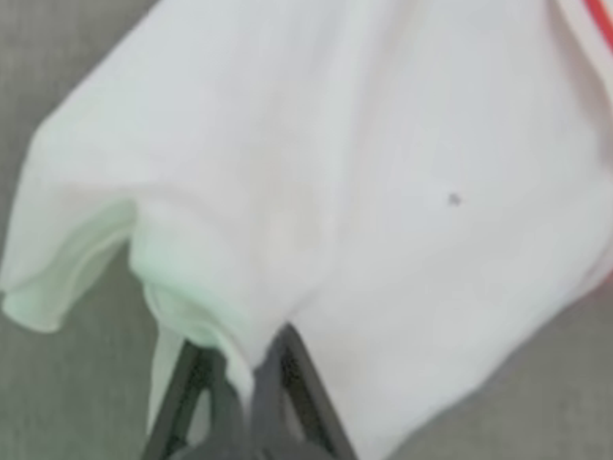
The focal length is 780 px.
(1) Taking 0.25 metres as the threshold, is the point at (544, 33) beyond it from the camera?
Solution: No.
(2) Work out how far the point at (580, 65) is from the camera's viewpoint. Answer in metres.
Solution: 0.12
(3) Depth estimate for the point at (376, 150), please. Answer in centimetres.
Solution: 11
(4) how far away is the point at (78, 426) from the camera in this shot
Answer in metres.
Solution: 0.13
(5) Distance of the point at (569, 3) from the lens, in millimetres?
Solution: 126
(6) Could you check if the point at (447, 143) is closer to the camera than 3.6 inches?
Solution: No.
